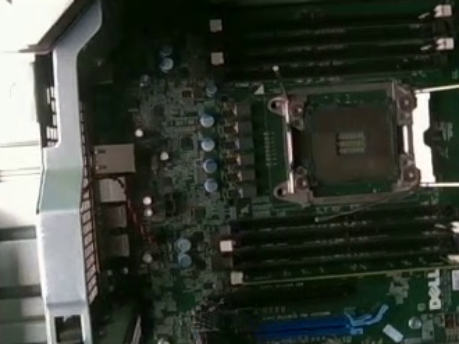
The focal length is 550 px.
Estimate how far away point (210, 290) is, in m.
0.354
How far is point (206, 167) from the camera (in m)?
0.347
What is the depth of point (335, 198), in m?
0.353
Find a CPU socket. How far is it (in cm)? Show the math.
Position in the image: (349, 131)
Endpoints: (282, 147), (410, 139)
Size in pixels = √((410 - 282)² + (147 - 139)²) = 128 px
True size ≈ 8.3 cm
Distance = focal length · true size / size in pixels = 550 · 8.3 / 128 = 35.7 cm
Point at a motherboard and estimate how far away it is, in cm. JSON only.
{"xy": [330, 180], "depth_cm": 35.2}
